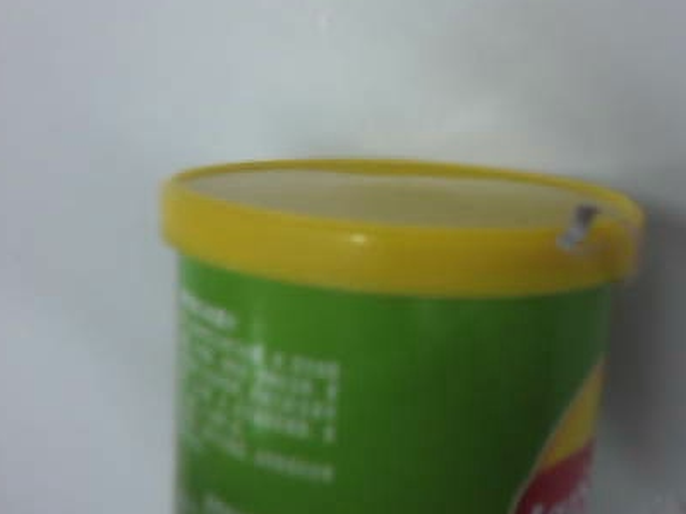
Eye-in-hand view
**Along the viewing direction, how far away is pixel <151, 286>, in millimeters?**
approx. 189 mm

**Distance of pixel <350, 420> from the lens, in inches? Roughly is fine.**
approx. 4 in

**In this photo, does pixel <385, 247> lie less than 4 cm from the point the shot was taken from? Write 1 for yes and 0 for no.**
0

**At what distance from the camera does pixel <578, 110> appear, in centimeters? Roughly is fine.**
approx. 15 cm

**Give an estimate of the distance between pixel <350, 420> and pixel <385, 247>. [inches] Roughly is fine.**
approx. 1 in

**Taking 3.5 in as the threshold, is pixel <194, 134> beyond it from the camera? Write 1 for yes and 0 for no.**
1

